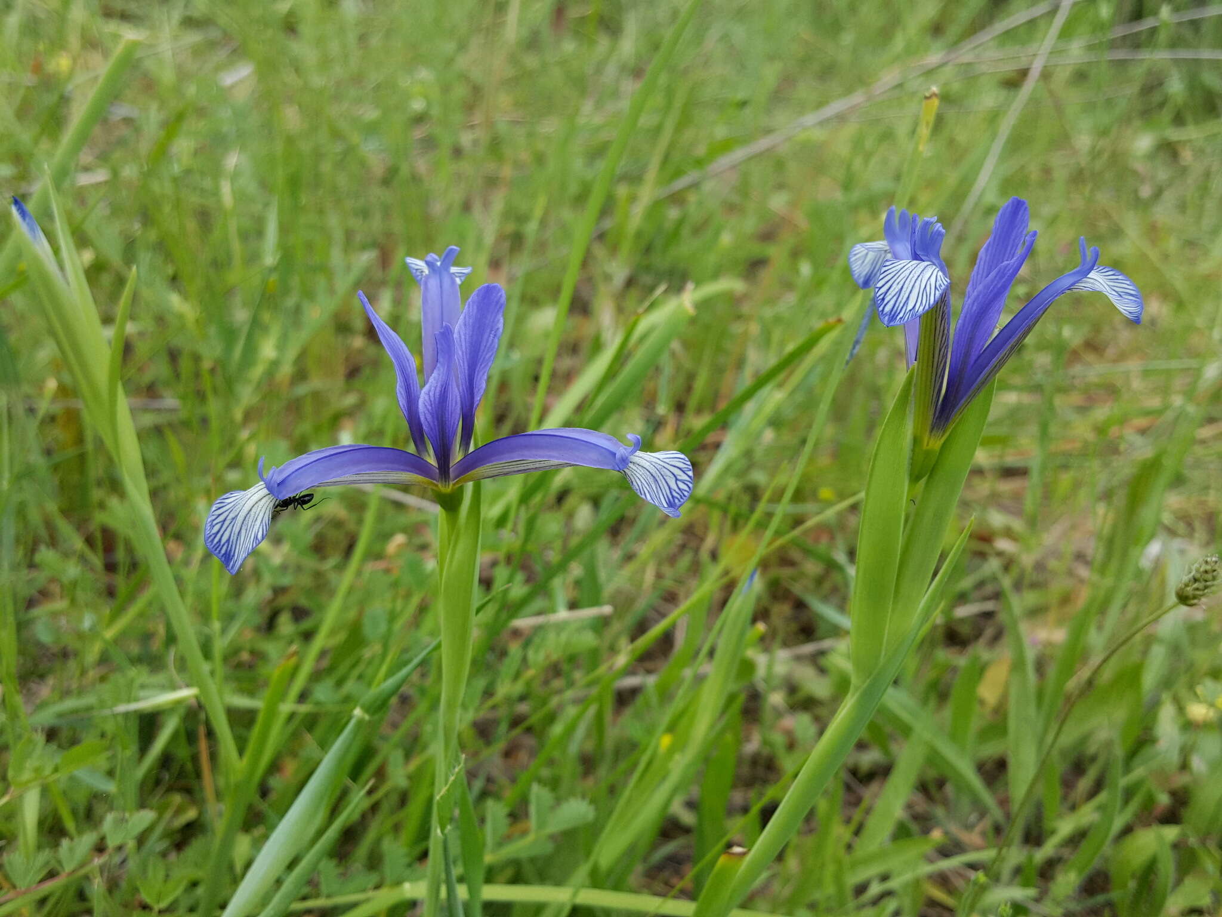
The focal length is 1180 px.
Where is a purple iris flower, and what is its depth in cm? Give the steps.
Pixel: (439, 425)
Opposite edges: (208, 514), (681, 455)
Apparent span = √((681 - 208)² + (514 - 455)²) = 477 px
True span ≈ 6.9 cm
Distance = focal length · true span / apparent span = 1180 · 6.9 / 477 = 17.1 cm
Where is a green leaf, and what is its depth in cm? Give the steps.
Pixel: (881, 539)
Opposite edges: (859, 683), (908, 373)
Apparent span = √((908 - 859)² + (683 - 373)²) = 314 px
True span ≈ 4.5 cm
Distance = focal length · true span / apparent span = 1180 · 4.5 / 314 = 16.9 cm
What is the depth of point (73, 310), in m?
0.181
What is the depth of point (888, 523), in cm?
16.9
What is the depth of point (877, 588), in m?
0.172
